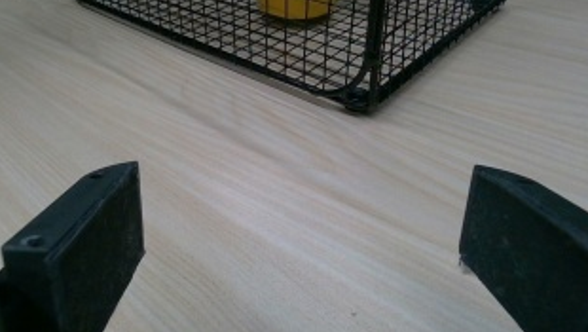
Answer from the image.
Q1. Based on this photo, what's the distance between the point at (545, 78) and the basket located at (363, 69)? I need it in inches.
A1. Looks like 5.0in.

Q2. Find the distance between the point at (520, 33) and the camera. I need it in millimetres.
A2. I'd say 300mm.

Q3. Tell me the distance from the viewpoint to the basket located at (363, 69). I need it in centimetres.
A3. That's 20.1cm.

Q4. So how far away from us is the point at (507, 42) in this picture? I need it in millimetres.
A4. 290mm.

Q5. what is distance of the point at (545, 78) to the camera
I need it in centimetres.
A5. It's about 25.3cm away.

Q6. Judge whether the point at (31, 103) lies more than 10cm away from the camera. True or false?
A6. True.

